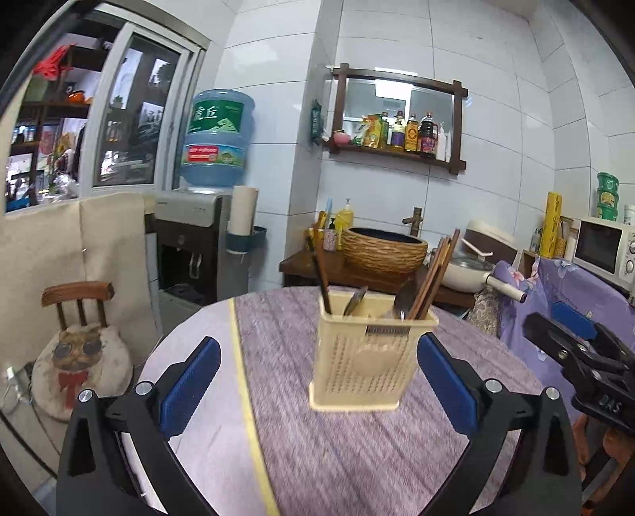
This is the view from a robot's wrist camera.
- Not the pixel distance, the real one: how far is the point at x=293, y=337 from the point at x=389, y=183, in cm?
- 103.0 centimetres
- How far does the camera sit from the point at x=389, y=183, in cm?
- 119.7 centimetres
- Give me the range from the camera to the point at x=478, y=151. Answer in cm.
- 101.6 centimetres
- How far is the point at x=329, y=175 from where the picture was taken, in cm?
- 126.5 centimetres
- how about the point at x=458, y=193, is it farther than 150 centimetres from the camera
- no
